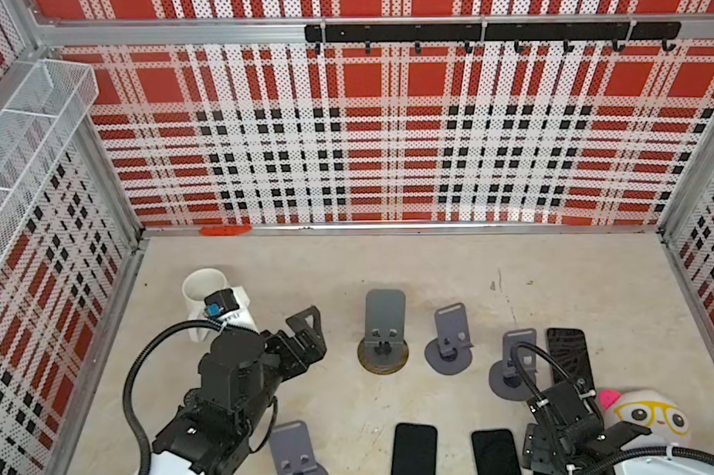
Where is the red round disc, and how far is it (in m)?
(218, 231), 1.273 m
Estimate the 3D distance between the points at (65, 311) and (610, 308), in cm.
101.6
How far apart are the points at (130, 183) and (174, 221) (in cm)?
13.2
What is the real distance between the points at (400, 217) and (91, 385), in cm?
71.0
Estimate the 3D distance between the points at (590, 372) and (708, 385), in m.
0.206
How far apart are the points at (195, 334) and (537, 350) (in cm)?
59.2
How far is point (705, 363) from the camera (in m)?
1.018
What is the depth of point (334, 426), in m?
0.938
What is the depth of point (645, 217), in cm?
124.8
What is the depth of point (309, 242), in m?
1.231
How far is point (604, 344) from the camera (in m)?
1.051
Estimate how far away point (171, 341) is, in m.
0.711
